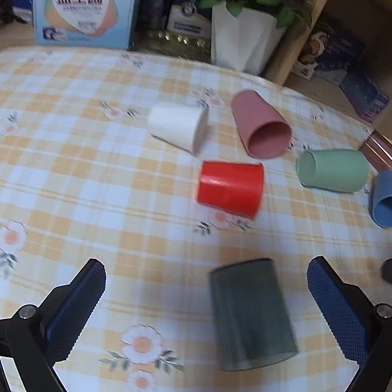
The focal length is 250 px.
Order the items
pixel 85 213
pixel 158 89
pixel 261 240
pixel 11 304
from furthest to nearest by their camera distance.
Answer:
pixel 158 89 > pixel 261 240 > pixel 85 213 > pixel 11 304

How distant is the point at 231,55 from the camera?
46.8 centimetres

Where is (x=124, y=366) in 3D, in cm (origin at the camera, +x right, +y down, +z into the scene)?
(-6.5, 15.3, 17.8)

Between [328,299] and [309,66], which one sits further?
[309,66]

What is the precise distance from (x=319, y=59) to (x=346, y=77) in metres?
0.136

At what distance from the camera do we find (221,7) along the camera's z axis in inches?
14.89

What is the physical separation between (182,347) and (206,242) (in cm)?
11.6

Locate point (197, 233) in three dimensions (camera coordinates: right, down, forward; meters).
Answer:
(0.002, 0.041, 0.272)

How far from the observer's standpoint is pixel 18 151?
26.8 centimetres

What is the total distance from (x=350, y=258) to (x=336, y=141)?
27.3cm

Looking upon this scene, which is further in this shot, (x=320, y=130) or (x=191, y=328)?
(x=320, y=130)

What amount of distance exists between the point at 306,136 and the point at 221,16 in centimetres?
29.4

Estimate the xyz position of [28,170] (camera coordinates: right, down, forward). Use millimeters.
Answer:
(-210, -30, 259)

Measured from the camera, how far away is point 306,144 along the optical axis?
0.420m

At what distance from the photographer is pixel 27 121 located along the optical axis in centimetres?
29.8

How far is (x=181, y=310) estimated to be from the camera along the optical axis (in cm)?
22.2

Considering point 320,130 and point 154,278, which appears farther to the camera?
point 320,130

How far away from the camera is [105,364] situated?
0.575 feet

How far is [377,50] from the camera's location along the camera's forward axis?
0.589m

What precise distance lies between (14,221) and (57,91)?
0.240m

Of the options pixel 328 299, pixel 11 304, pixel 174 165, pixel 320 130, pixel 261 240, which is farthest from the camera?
pixel 320 130

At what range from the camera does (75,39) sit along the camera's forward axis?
47.8 centimetres

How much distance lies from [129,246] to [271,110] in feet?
0.845
